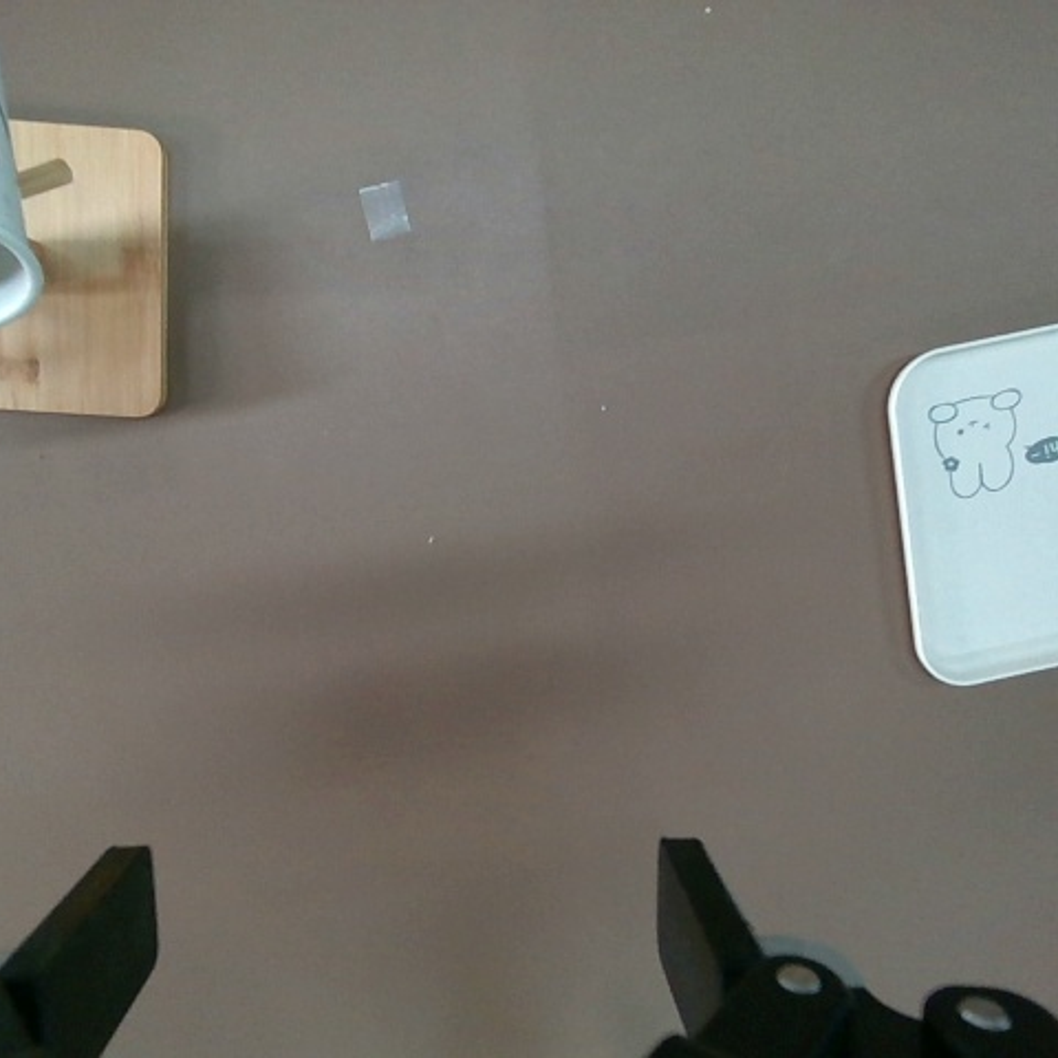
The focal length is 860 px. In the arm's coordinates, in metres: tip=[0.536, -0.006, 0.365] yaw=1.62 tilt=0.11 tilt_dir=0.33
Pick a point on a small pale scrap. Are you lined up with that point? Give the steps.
Small pale scrap: pixel (382, 199)
Spot straight below the gripper: (430, 525)
Gap right in the image ~ -0.024 m
Gap up in the image ~ 0.192 m
Image right, in the arm's axes = (cos(yaw), sin(yaw)) = (cos(1.62), sin(1.62)) = (-0.049, 0.999)
Image up, in the arm's axes = (-sin(yaw), cos(yaw)) = (-0.999, -0.049)
Move = gap right * image right + gap up * image up = -0.024 * (-0.049, 0.999) + 0.192 * (-0.999, -0.049) = (-0.191, -0.033) m
New position = tip + move = (0.536, -0.006) + (-0.191, -0.033) = (0.345, -0.039) m
Length of the move = sqrt((-0.191)**2 + (-0.033)**2) = 0.194 m
Lined up (within 0.02 m)? 0.194 >= 0.02, so no
